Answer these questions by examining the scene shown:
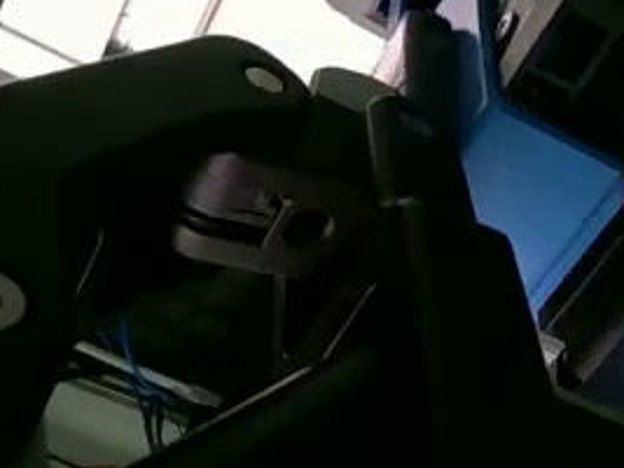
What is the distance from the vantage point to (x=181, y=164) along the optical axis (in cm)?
10.0

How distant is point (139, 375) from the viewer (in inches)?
46.32

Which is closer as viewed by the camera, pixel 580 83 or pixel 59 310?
pixel 59 310

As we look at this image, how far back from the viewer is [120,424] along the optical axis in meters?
1.346

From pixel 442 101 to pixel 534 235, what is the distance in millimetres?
22

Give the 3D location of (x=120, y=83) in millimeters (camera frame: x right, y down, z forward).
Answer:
(-20, -16, 99)

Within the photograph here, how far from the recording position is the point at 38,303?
72 mm

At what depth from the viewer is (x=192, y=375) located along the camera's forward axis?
1.157 meters

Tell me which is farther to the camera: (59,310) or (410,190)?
(410,190)

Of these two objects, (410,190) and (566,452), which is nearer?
(566,452)

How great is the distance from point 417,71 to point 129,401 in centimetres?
124.0

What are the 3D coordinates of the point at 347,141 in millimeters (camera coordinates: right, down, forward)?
(5, -12, 115)

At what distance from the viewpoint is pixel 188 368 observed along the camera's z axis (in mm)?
1176

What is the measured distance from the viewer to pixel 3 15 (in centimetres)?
28.4

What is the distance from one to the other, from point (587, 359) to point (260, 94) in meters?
0.053

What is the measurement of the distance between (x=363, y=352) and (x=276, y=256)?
0.028m

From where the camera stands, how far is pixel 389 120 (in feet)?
0.366

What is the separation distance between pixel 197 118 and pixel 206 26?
18.7 cm

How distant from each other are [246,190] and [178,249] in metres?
0.010

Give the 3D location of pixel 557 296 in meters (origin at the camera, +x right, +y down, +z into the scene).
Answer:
(0.034, 0.009, 0.125)

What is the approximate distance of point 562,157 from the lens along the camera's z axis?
0.112 m
